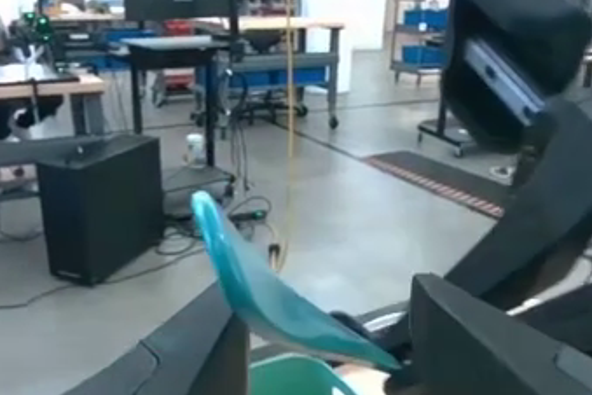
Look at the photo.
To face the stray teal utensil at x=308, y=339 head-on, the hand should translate 0.5 cm to the left and 0.1 cm down.
